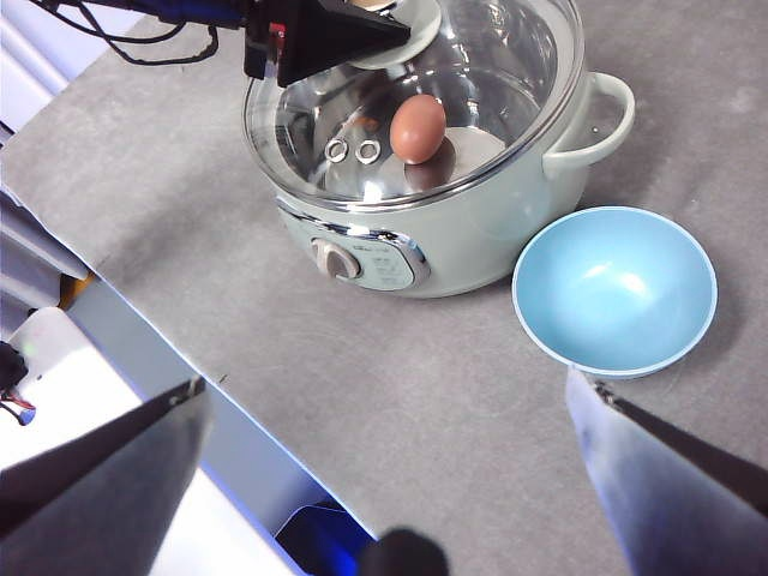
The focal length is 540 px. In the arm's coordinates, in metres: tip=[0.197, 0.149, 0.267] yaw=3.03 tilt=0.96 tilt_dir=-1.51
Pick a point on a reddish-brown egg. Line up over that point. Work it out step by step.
Reddish-brown egg: at (417, 129)
Going straight down, the gripper lands at: (487, 538)
Error right in the picture ~ -0.021 m
Error up in the picture ~ 0.274 m
Picture right, in the arm's axes = (cos(yaw), sin(yaw)) = (cos(3.03), sin(3.03)) = (-0.994, 0.111)
Picture up, in the arm's axes = (-sin(yaw), cos(yaw)) = (-0.111, -0.994)
Move = error right * picture right + error up * picture up = -0.021 * (-0.994, 0.111) + 0.274 * (-0.111, -0.994) = (-0.010, -0.275) m
Goal = tip + move = (0.197, 0.149) + (-0.010, -0.275) = (0.187, -0.126) m
Distance to move = sqrt((-0.010)**2 + (-0.275)**2) = 0.275 m
Lined up before moving (within 0.02 m)? 0.275 >= 0.02, so no
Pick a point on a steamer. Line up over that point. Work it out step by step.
Steamer: at (480, 228)
Going straight down, the gripper lands at: (487, 538)
Error right in the picture ~ 0.020 m
Error up in the picture ~ 0.166 m
Picture right, in the arm's axes = (cos(yaw), sin(yaw)) = (cos(3.03), sin(3.03)) = (-0.994, 0.111)
Picture up, in the arm's axes = (-sin(yaw), cos(yaw)) = (-0.111, -0.994)
Move = error right * picture right + error up * picture up = 0.020 * (-0.994, 0.111) + 0.166 * (-0.111, -0.994) = (-0.038, -0.163) m
Goal = tip + move = (0.197, 0.149) + (-0.038, -0.163) = (0.159, -0.014) m
Distance to move = sqrt((-0.038)**2 + (-0.163)**2) = 0.167 m
Lined up before moving (within 0.02 m)? 0.167 >= 0.02, so no
